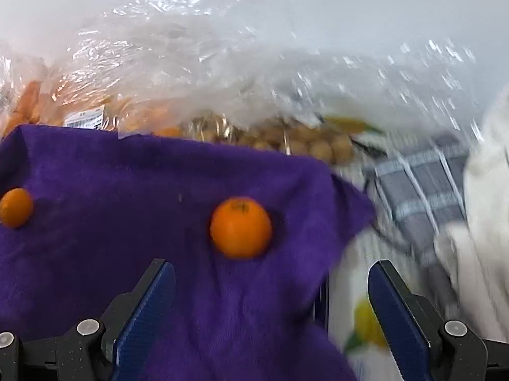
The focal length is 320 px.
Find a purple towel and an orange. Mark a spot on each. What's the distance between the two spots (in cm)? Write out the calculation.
Purple towel: pixel (241, 379), depth: about 15.9 cm
Orange: pixel (241, 224), depth: about 20.4 cm
Gap in the image plane: about 8.8 cm
Depth gap = 20.4 - 15.9 = 4.5 cm
Total distance = sqrt(gap in the image plane^2 + depth gap^2) = sqrt(8.8^2 + 4.5^2) = 9.9 cm
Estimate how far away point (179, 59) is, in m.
0.279
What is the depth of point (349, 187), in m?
0.254
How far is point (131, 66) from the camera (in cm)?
28.0
